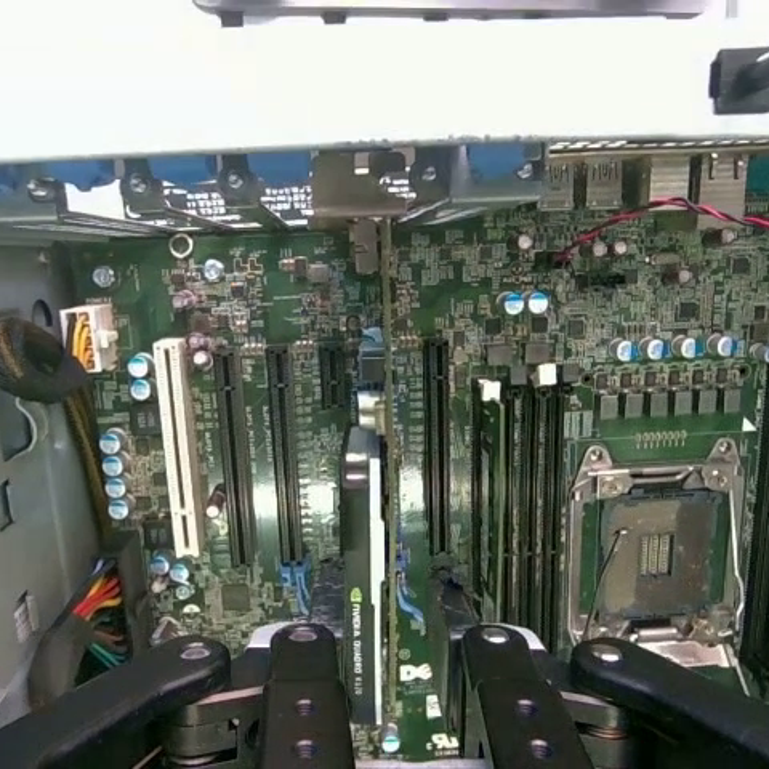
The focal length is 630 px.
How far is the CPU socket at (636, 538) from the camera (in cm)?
27.8
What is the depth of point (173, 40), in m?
0.088
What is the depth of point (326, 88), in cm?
9.1
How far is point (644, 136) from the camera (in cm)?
9.5
